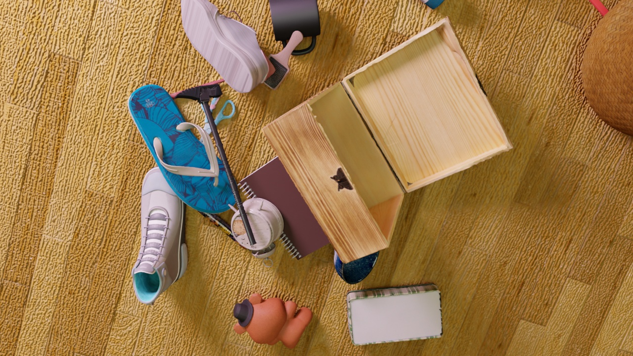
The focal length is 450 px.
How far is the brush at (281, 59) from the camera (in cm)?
87.5
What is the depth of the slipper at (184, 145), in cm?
88.9
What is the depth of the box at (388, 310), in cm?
99.6
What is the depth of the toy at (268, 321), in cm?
96.8
